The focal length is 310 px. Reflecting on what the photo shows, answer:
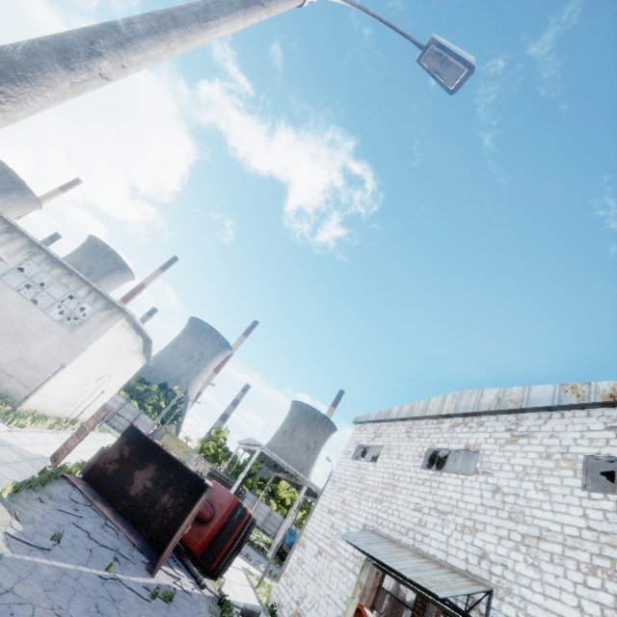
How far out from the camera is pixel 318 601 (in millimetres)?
13609

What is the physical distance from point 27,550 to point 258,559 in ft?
86.0

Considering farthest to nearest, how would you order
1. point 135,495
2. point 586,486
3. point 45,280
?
point 45,280, point 135,495, point 586,486

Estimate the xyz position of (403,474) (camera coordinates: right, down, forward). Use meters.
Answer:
(4.48, 7.85, 14.55)

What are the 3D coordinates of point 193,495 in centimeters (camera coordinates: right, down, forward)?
(-520, 842, 1393)

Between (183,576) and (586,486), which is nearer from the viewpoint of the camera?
(586,486)

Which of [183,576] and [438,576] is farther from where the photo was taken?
[183,576]

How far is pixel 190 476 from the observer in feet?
47.3

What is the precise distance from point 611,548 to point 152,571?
13.4 meters

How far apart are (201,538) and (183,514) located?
5.94ft

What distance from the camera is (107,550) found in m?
10.2

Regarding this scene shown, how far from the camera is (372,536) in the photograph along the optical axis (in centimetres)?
1280

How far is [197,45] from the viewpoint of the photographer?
305 centimetres

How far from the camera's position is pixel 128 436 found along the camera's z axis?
15766 millimetres

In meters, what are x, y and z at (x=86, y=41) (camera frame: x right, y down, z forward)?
(-1.64, -1.97, 2.28)

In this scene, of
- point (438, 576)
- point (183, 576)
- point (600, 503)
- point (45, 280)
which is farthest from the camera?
point (45, 280)

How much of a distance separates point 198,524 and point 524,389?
15.5m

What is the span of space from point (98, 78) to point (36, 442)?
1950cm

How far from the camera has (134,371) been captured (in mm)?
33719

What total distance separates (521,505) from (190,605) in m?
11.4

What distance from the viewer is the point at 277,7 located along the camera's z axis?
144 inches

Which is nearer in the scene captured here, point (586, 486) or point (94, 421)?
point (586, 486)

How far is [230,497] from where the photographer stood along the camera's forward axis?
607 inches
